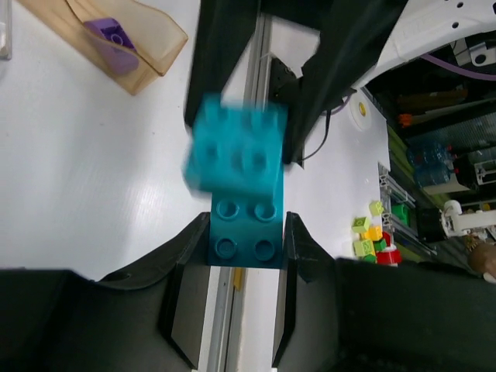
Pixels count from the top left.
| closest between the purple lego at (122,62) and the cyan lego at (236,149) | cyan lego |
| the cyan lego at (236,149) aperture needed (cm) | 3.1 |
